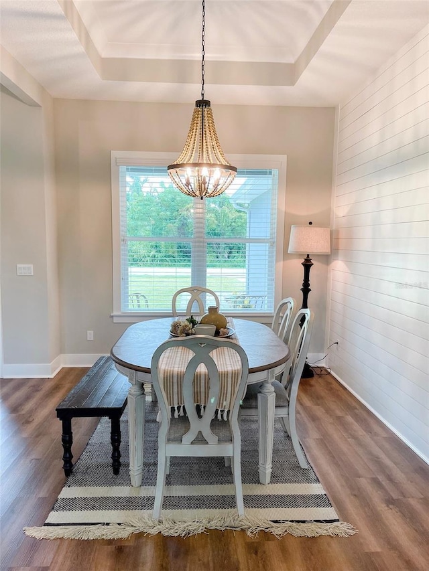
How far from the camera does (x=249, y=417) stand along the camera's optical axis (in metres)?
2.12

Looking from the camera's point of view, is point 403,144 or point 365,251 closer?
point 403,144

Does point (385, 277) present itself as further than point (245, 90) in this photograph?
No

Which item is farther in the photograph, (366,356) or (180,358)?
(366,356)

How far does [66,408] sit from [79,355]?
1.98 metres

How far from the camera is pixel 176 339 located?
5.14 feet

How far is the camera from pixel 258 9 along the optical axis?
2.65m

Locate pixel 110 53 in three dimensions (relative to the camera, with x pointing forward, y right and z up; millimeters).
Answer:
(3166, -914, 2039)

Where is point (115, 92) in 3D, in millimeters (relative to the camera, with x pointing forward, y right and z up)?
(3443, -942, 1840)

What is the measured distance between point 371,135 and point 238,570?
3135mm

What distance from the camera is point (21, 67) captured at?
9.50ft

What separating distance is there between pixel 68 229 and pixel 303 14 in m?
2.81

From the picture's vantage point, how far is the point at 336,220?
3760 millimetres

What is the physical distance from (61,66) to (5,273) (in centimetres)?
193

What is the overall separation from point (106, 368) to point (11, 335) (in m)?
1.61

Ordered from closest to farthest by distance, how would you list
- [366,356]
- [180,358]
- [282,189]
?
[180,358], [366,356], [282,189]

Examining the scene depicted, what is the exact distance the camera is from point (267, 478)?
2027 mm

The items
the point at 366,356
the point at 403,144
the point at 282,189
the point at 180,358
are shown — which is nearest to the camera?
the point at 180,358

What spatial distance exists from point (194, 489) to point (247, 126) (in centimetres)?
330

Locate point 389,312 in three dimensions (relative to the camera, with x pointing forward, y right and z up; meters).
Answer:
(2.76, 1.33, -0.20)

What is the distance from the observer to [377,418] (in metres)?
2.88

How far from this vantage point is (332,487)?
2.04 metres

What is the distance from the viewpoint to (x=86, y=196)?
371 cm
